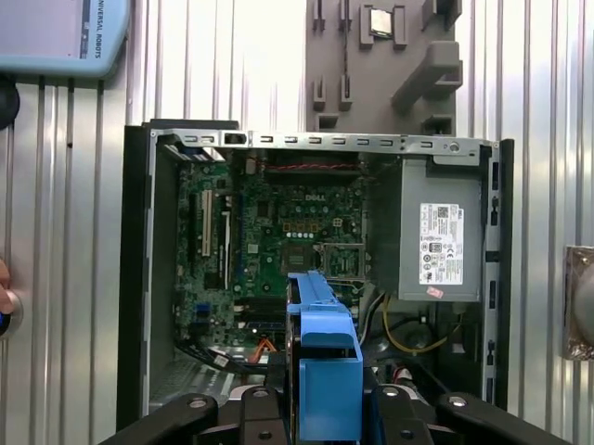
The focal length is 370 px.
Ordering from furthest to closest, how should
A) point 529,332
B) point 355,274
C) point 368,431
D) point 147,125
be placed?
point 529,332
point 355,274
point 147,125
point 368,431

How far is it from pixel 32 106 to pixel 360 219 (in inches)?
18.82

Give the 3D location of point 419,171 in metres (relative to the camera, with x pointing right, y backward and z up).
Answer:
(0.119, -0.353, 0.053)

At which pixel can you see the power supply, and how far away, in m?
(441,240), 0.353 m

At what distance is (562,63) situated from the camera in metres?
0.522

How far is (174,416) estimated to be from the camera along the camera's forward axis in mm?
99

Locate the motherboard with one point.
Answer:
(278,240)

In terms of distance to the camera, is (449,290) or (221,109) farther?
(221,109)

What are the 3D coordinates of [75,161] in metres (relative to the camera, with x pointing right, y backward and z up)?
(-0.303, -0.504, 0.090)

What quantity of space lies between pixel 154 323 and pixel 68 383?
25.5 centimetres

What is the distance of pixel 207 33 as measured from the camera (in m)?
0.511

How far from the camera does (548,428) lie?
0.517 m

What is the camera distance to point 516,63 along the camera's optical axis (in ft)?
1.708

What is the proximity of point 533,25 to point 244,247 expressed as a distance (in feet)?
1.696

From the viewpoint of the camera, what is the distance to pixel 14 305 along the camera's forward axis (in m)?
0.485

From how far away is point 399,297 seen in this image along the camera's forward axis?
351mm

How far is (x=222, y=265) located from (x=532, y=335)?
44.4 cm

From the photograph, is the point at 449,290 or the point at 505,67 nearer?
the point at 449,290

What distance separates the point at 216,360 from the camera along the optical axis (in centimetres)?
41.6
